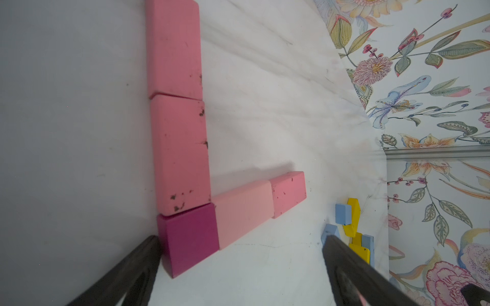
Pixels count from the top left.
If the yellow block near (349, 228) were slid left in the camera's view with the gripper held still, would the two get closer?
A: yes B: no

A: yes

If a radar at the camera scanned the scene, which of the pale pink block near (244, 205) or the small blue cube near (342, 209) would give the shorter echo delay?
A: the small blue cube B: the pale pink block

B: the pale pink block

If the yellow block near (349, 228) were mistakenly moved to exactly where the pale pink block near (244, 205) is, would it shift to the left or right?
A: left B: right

A: left

